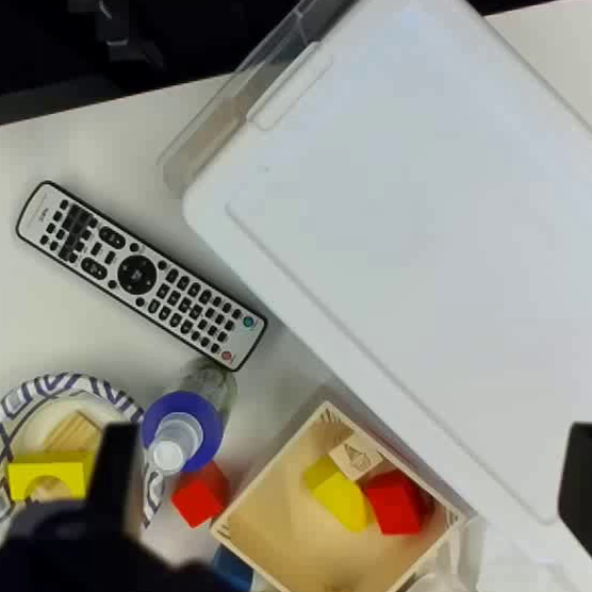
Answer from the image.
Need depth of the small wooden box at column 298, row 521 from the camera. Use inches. 25.4 in
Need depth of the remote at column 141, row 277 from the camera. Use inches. 23.7 in
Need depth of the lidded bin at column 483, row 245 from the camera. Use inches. 18.9 in
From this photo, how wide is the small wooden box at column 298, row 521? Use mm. 141 mm
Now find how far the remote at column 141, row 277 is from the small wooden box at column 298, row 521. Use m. 0.238 m
